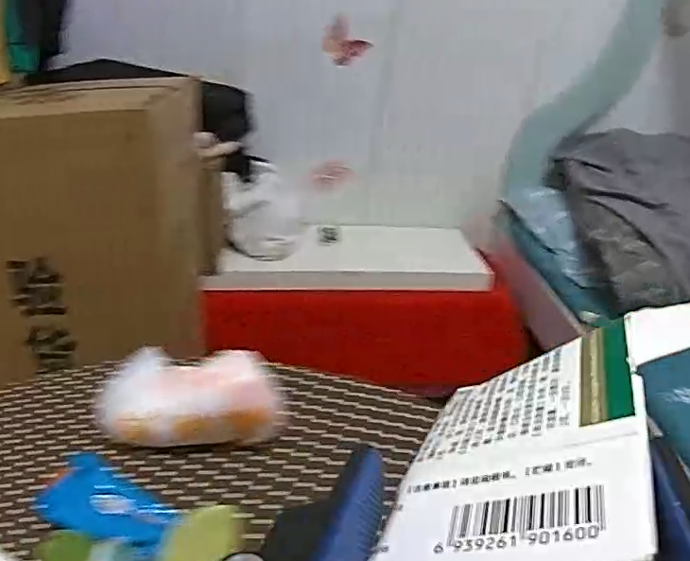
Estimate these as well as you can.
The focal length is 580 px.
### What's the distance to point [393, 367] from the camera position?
It's 1.389 m away.

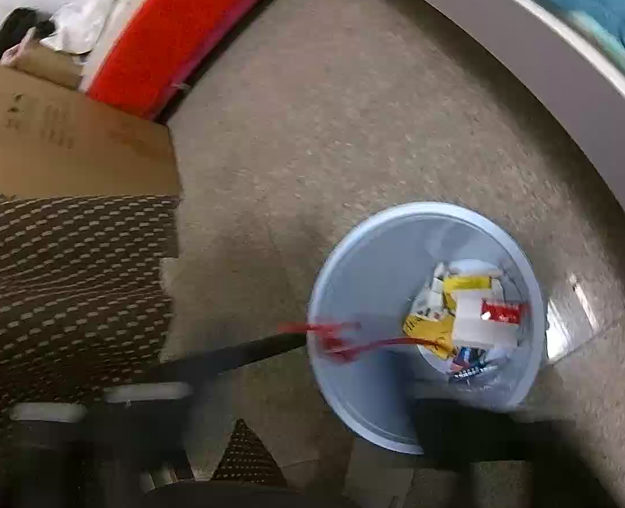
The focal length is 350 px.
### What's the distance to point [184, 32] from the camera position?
It's 0.876 m away.

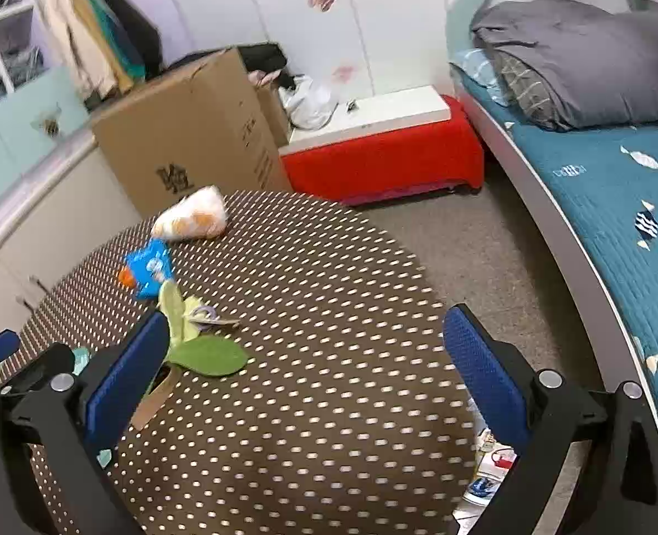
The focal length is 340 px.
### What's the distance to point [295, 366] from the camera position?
It's 0.244 m away.

